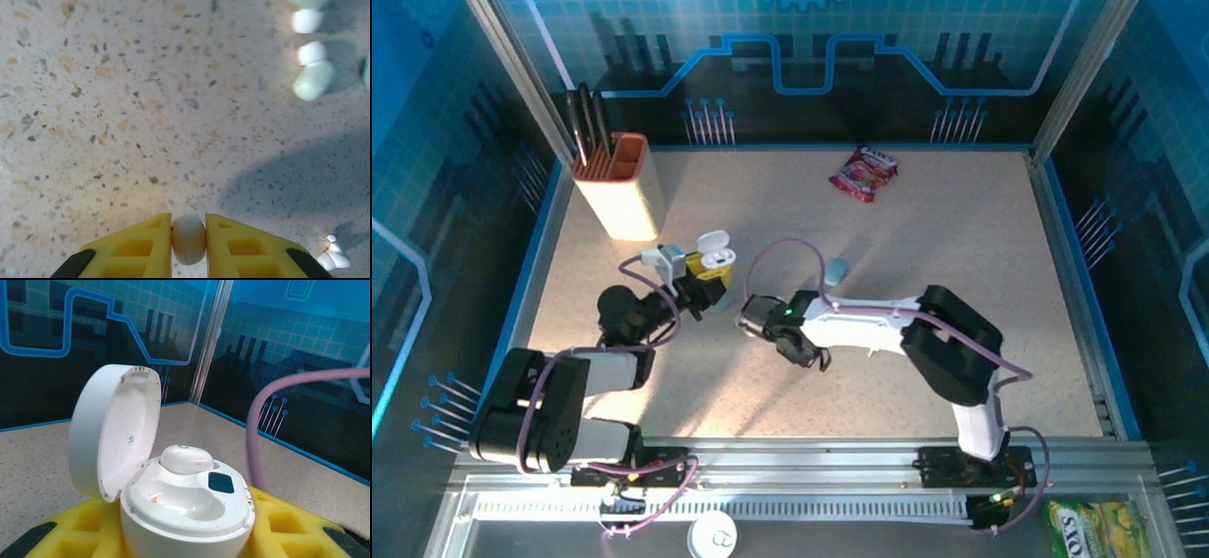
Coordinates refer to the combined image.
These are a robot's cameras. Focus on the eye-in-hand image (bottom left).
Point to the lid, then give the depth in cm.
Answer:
[113, 433], 6.4 cm

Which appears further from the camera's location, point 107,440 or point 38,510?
point 38,510

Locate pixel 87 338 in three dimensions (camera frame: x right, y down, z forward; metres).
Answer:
(-0.233, -0.191, 0.535)

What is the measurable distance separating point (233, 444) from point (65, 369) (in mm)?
475

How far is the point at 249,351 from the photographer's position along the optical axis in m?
0.825

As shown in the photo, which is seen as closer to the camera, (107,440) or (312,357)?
(107,440)

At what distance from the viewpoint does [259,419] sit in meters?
0.838

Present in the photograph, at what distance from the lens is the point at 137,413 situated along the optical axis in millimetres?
81

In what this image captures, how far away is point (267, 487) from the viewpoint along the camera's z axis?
1.580 feet

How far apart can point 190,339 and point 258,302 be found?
0.872ft

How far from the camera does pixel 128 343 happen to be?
631mm

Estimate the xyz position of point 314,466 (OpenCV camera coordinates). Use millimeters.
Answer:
(370, 137, 638)

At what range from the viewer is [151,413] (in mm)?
92

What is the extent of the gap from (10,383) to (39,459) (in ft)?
0.598

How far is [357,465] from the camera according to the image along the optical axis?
67.6 centimetres

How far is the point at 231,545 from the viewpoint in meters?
0.052

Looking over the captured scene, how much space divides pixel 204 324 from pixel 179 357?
0.167 m

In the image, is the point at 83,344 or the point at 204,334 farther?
the point at 204,334

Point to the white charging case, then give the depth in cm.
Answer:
(191, 508), 5.9 cm
